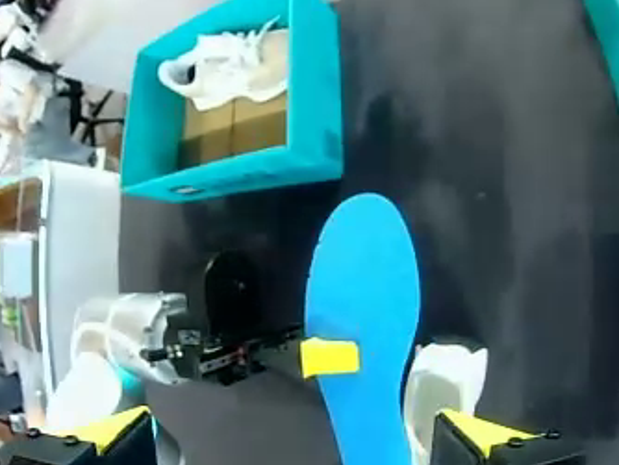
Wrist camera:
How far is the surface at column 195, row 160 from where the picture was taken, in millimetres?
Answer:
approx. 731 millimeters
What depth does the camera see the surface at column 254, row 399 at, in millimetres?
Answer:
approx. 616 millimeters
The surface at column 425, row 375 and the insole at column 364, row 321: which one is nearer to the camera?
Answer:
the insole at column 364, row 321
Give me the range from the camera to the surface at column 573, row 310. Use millimetres.
Answer:
approx. 388 millimeters
From the camera, how far is the surface at column 65, row 365, in millimetres?
Answer:
approx. 1083 millimeters
Which one is more distant from the lens: the surface at column 343, row 84 or the surface at column 549, row 384?
Answer:
the surface at column 343, row 84
